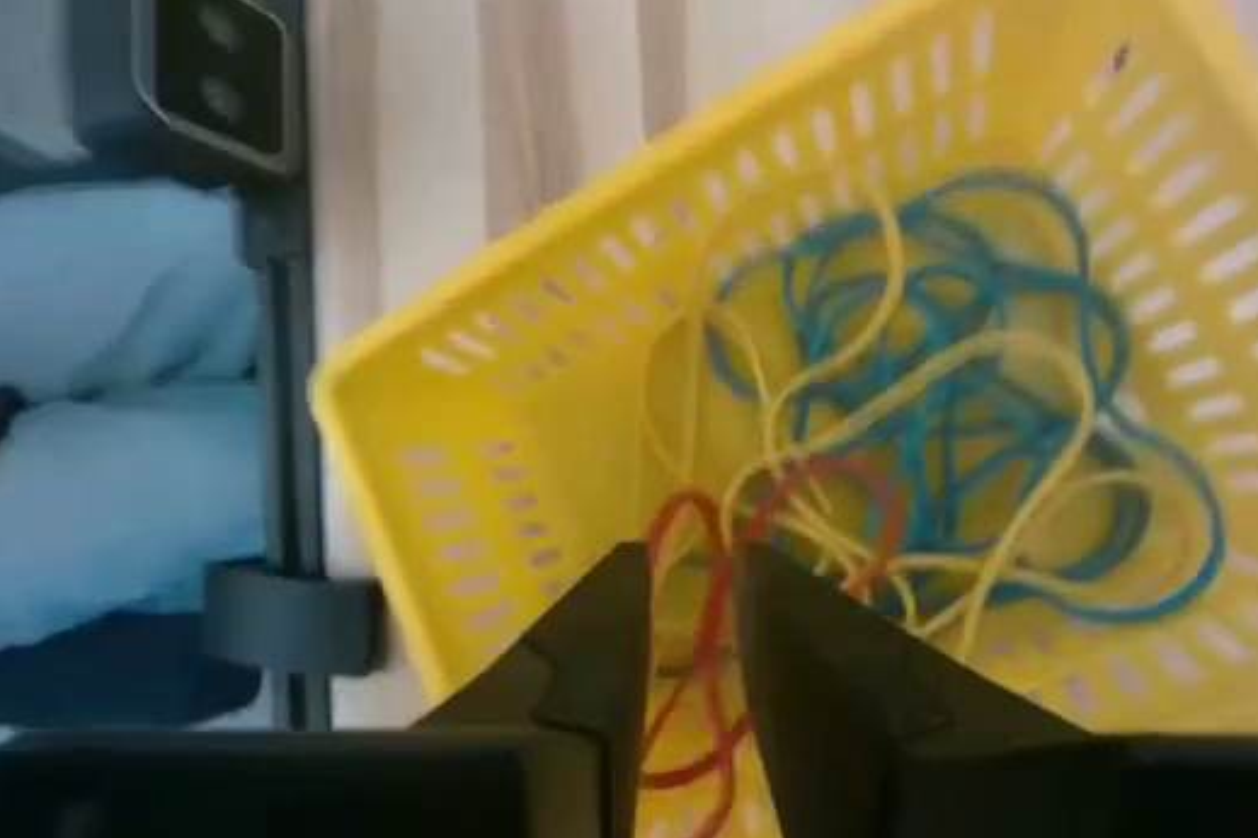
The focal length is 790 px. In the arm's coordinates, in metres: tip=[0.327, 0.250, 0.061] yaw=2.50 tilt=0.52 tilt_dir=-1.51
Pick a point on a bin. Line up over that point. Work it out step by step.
Bin: at (473, 502)
Spot straight below the gripper: (771, 533)
Error right in the image ≈ -0.059 m
Error up in the image ≈ 0.006 m
Image right, in the arm's axes = (cos(yaw), sin(yaw)) = (cos(2.50), sin(2.50)) = (-0.801, 0.598)
Image up, in the arm's axes = (-sin(yaw), cos(yaw)) = (-0.598, -0.801)
Move = error right × image right + error up × image up = -0.059 × (-0.801, 0.598) + 0.006 × (-0.598, -0.801) = (0.044, -0.040) m
Target = tip + move = (0.327, 0.250) + (0.044, -0.040) = (0.371, 0.210) m
Length of the move = √(0.044² + (-0.040)²) = 0.059 m
Lined up to begin with (within 0.02 m)? 0.059 ≥ 0.02, so no
